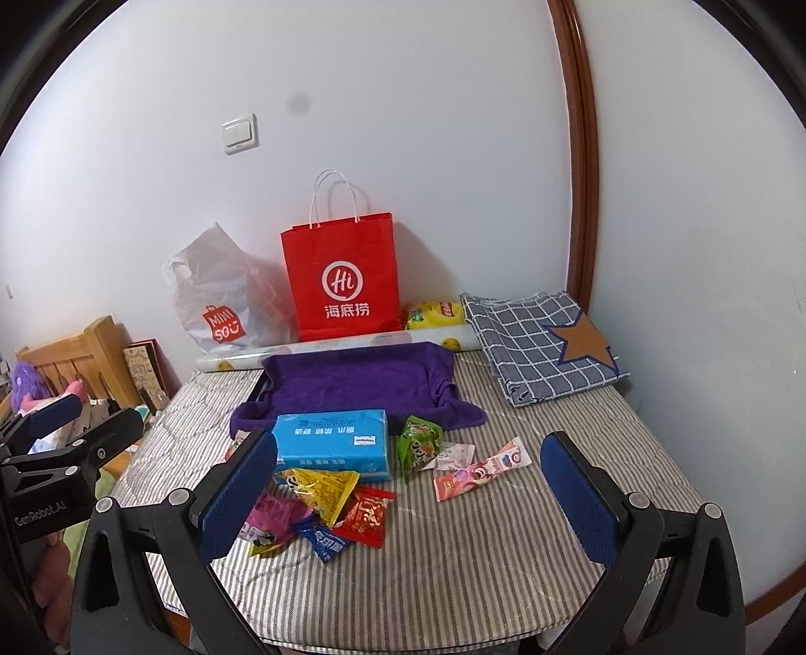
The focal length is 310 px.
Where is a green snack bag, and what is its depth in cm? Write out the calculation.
Position in the image: (418, 442)
Edges: (404, 476), (429, 421)
Size in pixels = √((429 - 404)² + (476 - 421)²) = 60 px
Actual size ≈ 7.8 cm
Depth = focal length × actual size / size in pixels = 310 × 7.8 / 60 = 40.3 cm
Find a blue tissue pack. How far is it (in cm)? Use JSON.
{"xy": [328, 440], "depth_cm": 37.0}
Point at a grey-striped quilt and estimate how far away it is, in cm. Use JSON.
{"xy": [491, 565], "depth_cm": 26.5}
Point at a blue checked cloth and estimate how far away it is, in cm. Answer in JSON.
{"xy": [524, 353], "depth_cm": 55.5}
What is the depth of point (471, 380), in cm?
55.6
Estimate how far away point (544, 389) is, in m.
0.478
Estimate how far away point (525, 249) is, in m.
0.720
